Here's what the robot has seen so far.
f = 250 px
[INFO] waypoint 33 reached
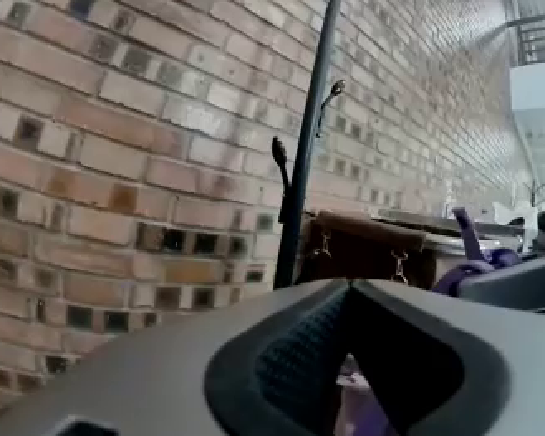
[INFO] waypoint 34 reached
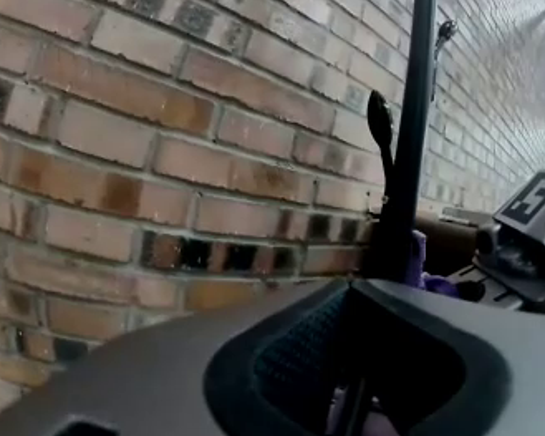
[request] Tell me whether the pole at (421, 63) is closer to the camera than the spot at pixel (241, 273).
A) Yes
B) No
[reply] A
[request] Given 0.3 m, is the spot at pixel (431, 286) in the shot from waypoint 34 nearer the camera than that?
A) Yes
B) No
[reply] A
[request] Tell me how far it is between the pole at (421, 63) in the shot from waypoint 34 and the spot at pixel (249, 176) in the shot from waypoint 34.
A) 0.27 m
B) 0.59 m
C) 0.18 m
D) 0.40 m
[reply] A
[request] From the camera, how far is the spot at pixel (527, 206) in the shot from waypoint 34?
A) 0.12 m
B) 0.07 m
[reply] A
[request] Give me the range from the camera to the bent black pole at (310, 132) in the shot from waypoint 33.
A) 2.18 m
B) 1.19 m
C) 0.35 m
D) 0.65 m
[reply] C
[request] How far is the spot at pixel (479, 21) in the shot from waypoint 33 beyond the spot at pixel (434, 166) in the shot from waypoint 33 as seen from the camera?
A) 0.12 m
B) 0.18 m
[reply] B
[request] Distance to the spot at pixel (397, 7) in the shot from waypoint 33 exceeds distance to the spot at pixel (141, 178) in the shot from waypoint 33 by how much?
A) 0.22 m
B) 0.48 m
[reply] A
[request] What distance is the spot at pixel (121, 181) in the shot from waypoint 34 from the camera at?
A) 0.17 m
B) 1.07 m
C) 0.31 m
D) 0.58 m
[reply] C
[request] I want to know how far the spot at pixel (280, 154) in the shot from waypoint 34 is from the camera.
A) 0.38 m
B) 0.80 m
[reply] A
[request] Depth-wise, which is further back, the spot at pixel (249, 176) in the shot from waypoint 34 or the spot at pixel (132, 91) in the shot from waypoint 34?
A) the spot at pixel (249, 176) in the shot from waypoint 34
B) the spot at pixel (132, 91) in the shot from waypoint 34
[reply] A
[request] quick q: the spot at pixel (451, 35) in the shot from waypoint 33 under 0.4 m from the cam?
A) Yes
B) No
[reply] B
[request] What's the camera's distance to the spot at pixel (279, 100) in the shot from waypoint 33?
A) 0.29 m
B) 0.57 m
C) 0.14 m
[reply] B
